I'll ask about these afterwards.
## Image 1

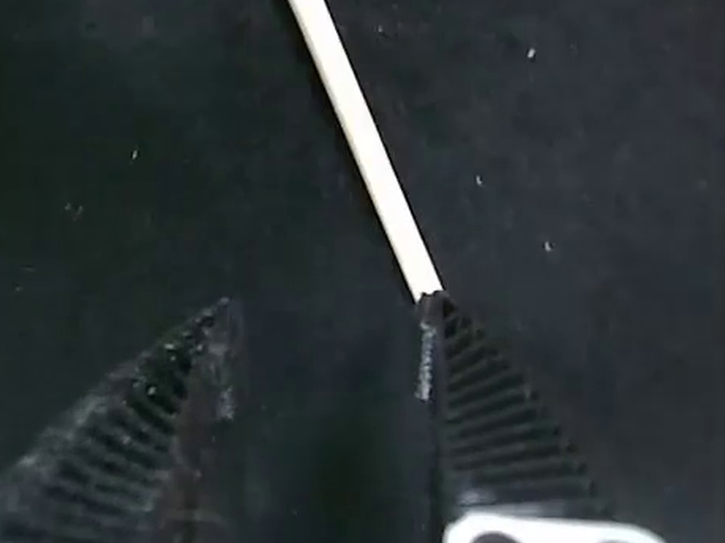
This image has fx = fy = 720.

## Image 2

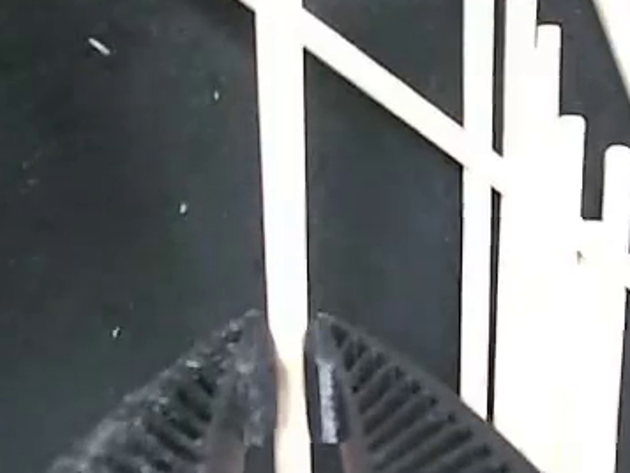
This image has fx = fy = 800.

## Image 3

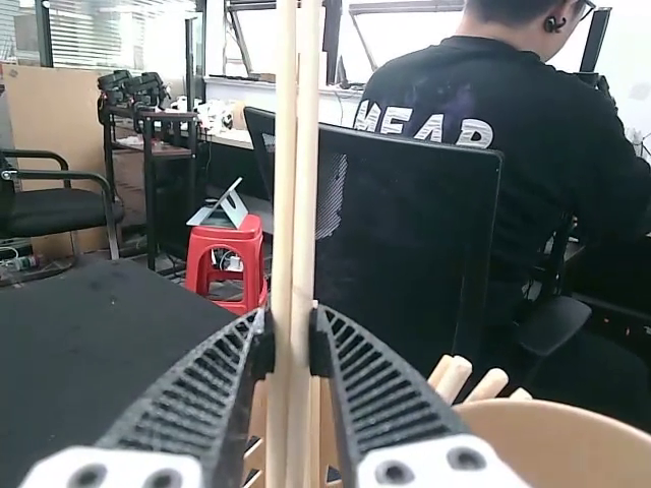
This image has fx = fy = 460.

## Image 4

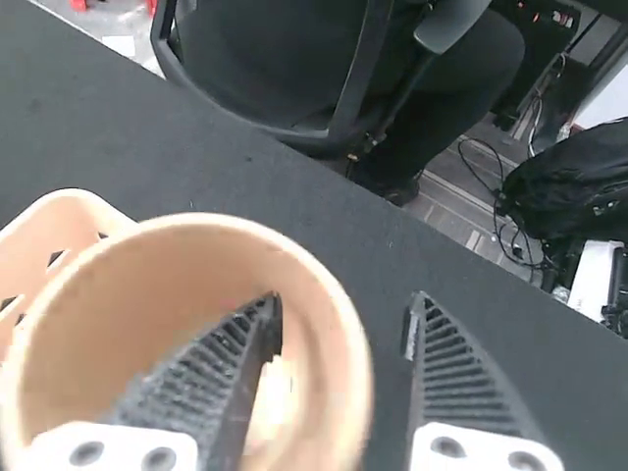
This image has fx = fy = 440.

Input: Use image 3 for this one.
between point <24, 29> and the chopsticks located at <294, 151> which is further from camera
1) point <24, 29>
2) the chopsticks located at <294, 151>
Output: 1
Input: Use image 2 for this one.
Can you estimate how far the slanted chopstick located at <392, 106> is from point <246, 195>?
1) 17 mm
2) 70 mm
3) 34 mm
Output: 3
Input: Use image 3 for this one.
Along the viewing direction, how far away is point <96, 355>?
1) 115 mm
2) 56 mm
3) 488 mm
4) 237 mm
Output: 3
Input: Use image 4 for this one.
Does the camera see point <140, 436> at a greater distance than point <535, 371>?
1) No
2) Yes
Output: 1
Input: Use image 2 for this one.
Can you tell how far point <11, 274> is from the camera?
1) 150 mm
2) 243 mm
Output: 1
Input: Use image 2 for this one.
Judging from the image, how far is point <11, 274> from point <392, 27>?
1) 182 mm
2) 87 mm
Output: 2
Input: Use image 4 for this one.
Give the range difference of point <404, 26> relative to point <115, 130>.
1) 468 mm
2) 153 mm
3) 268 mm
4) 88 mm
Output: 2
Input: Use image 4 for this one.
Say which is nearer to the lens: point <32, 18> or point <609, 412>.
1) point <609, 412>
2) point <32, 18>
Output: 1
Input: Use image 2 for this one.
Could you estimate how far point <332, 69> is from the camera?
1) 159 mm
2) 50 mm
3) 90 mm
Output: 1
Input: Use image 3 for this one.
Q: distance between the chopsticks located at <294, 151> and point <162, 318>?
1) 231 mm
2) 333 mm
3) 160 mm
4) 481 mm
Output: 4
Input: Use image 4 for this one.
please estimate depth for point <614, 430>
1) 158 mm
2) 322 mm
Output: 2
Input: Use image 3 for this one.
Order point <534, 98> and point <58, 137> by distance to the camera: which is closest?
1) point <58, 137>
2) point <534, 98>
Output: 2
